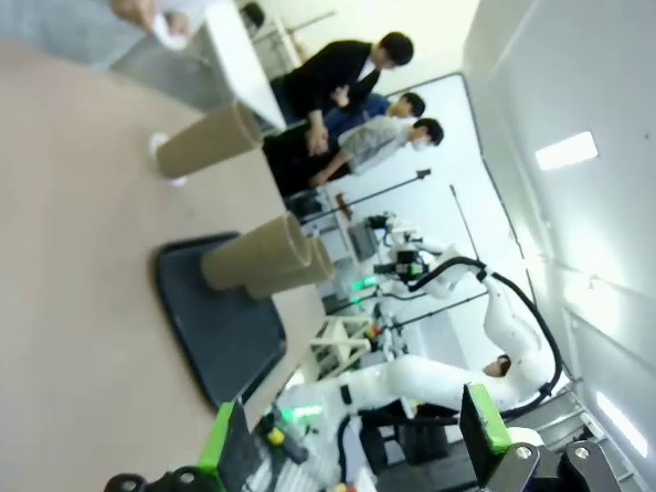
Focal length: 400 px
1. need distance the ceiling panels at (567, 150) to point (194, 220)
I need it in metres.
2.96
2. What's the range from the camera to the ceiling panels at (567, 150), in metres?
2.67
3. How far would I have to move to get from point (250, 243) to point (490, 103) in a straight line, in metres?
3.75
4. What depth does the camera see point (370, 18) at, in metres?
3.50
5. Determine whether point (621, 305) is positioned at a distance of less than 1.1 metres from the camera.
No.
